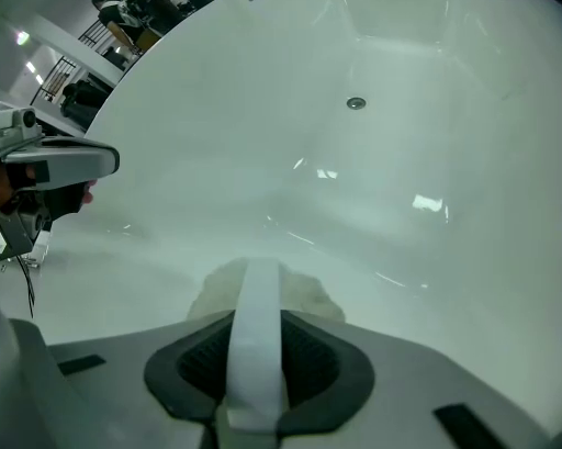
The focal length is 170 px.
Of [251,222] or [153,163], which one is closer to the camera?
[153,163]

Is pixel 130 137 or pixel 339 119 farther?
pixel 339 119

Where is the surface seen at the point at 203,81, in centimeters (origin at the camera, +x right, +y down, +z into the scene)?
(-14.6, -28.5, 25.1)

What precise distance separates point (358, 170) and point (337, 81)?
0.433 meters

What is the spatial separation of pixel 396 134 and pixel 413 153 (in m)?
0.076

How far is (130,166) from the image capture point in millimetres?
230

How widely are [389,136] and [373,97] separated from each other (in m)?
0.191

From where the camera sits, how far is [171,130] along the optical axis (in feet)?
0.851

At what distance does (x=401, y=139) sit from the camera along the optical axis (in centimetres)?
38.6

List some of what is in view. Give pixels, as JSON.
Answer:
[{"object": "cloth", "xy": [311, 293]}]

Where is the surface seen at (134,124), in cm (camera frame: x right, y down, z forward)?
(-25.2, -17.9, 20.5)

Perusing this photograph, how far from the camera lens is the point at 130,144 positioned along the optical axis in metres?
0.214

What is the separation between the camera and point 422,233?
0.311m

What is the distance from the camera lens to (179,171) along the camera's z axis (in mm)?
306

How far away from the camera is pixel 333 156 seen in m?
0.458

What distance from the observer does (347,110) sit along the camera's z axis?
484mm

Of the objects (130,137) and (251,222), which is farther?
(251,222)
